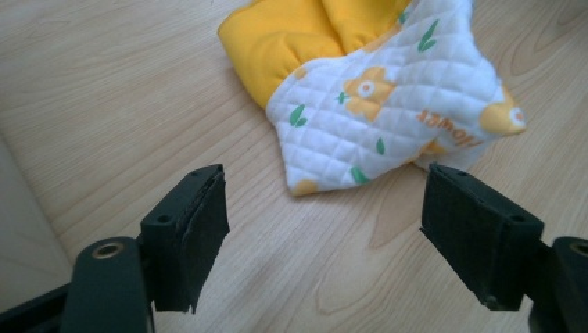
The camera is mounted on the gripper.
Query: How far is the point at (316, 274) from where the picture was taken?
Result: 153 millimeters.
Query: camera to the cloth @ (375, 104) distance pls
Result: 153 millimeters.
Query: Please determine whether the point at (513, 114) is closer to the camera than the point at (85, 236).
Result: Yes.
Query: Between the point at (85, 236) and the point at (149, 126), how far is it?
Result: 74 millimeters.
